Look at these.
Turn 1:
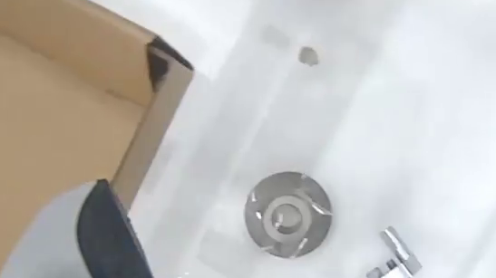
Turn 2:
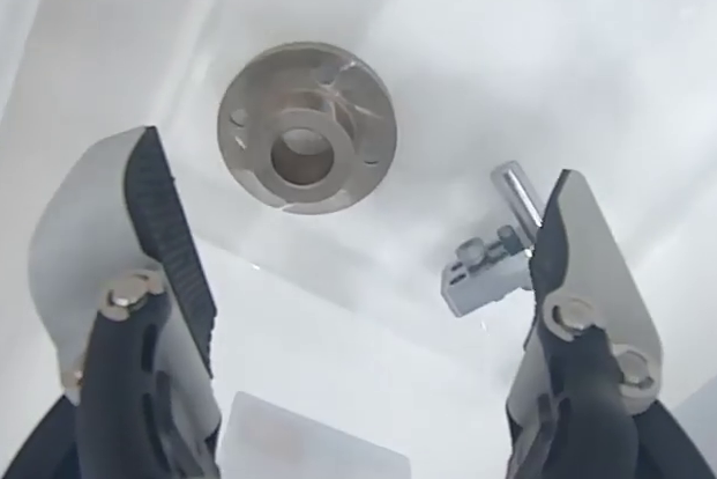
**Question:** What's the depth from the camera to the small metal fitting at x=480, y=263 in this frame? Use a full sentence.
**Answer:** The camera sees the small metal fitting at x=480, y=263 at a depth of 187 millimetres.

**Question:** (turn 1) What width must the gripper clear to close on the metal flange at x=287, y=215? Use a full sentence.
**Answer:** A gripper closing on the metal flange at x=287, y=215 needs an opening of about 55 millimetres.

